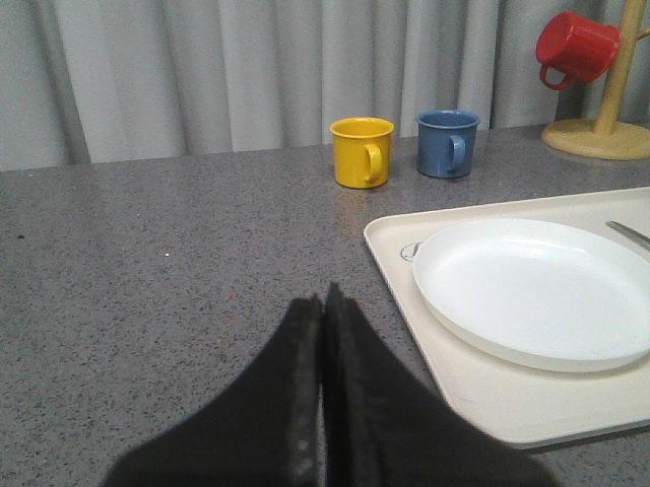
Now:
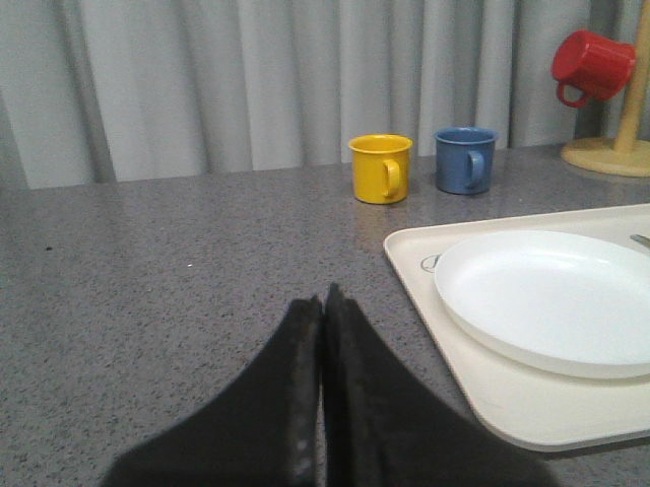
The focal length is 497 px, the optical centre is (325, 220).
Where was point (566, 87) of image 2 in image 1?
[549, 70]
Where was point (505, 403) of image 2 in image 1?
[480, 398]
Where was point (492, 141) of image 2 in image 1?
[474, 125]
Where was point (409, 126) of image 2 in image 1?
[392, 107]
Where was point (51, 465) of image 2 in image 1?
[26, 471]
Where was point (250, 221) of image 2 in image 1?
[229, 207]
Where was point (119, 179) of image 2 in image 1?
[93, 160]
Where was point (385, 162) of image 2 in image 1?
[366, 147]
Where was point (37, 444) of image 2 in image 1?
[11, 447]
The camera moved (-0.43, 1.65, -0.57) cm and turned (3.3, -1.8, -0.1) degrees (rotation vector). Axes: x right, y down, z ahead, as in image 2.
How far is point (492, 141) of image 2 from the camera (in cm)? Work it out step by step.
In image 1: (474, 125)
Lens distortion: small
Without the rotation = (474, 125) rotated by (-3.3, 1.8, 0.1) degrees = (490, 154)
Parallax in y = 154 - 141 = 13 px
Pixels from centre = 154 - 220 = -66 px
Depth = (focal length * move down - pixels from centre * move ahead) / parallax = (497 * 1.65 - (-66) * (-0.57)) / 13 = (820.05 - 37.62) / 13 = 782.43 / 13 = 60.2 cm
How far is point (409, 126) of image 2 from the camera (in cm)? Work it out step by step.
In image 1: (392, 107)
Lens distortion: small
Without the rotation = (392, 107) rotated by (-3.3, 1.8, 0.1) degrees = (407, 136)
Parallax in y = 136 - 126 = 10 px
Pixels from centre = 136 - 220 = -84 px
Depth = (focal length * move down - pixels from centre * move ahead) / parallax = (497 * 1.65 - (-84) * (-0.57)) / 10 = (820.05 - 47.88) / 10 = 772.17 / 10 = 77.2 cm
